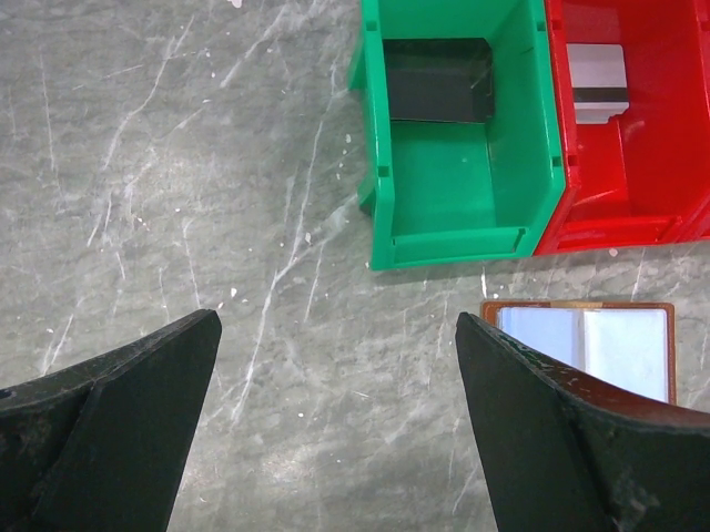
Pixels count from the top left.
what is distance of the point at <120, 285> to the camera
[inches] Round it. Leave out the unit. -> 12
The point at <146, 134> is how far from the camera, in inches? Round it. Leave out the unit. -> 12
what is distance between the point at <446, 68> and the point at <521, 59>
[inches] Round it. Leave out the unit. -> 2
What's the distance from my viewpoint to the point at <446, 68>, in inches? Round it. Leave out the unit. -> 13
